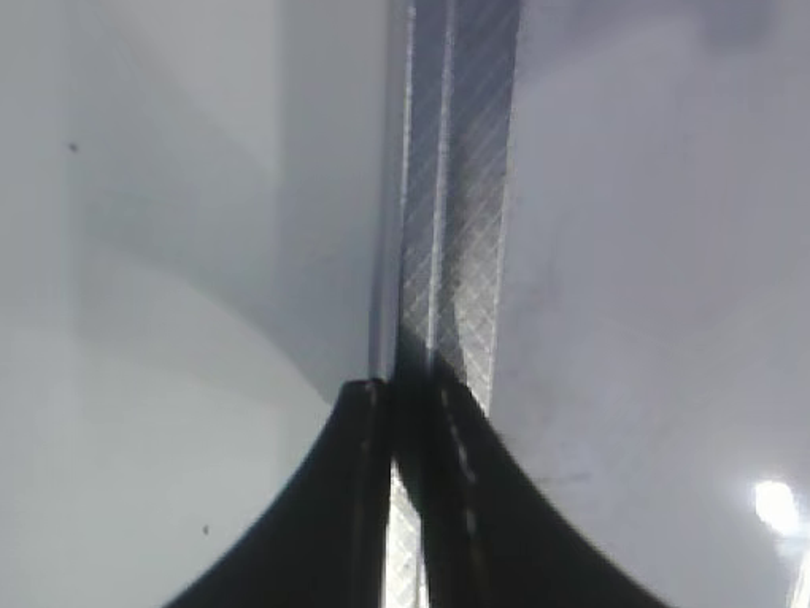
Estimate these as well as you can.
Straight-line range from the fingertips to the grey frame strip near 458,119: 2 in.
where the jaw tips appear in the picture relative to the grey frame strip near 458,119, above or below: Below.
